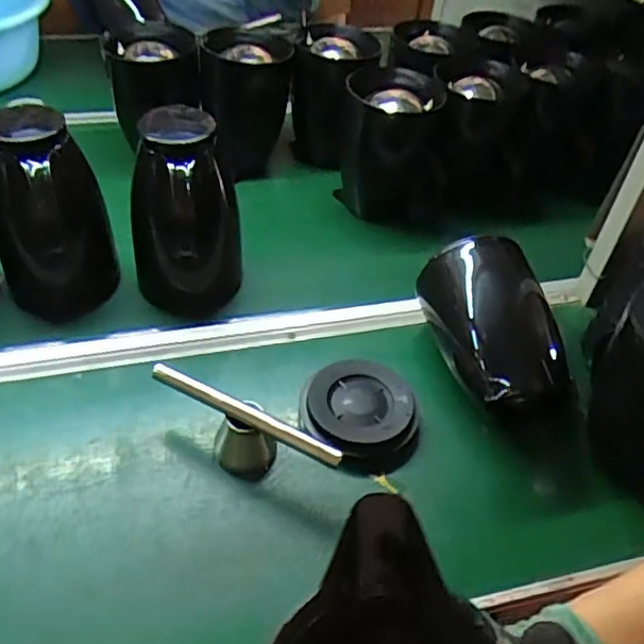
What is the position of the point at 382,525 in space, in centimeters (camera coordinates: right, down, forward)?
(2.1, 7.1, 22.9)

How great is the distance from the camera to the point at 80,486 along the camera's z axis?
612mm

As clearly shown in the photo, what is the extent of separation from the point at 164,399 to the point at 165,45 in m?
0.529

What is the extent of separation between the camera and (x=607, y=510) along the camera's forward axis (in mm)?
634

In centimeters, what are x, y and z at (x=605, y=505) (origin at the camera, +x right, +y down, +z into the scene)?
(27.5, 17.8, 63.7)

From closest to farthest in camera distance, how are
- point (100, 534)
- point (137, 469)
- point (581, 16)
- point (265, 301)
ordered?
point (100, 534), point (137, 469), point (265, 301), point (581, 16)

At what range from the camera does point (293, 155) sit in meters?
1.061

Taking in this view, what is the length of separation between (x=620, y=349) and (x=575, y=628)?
0.307 metres

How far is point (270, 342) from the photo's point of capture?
768 mm

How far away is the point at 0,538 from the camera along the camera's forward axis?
573 mm

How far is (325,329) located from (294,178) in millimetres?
334

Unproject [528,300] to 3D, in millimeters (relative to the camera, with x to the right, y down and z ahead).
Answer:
(251, -26, 795)

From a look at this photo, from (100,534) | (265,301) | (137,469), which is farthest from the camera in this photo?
(265,301)

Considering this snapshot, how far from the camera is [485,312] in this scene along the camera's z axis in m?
0.780

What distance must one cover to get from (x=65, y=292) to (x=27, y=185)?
0.567ft

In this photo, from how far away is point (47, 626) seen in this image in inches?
20.75

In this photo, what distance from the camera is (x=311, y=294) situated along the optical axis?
0.890 meters

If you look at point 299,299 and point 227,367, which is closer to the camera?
point 227,367

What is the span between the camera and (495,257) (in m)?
0.738

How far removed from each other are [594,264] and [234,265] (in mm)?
453

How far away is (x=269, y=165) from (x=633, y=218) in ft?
1.735

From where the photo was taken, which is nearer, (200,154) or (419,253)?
(200,154)

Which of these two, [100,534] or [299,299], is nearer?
[100,534]
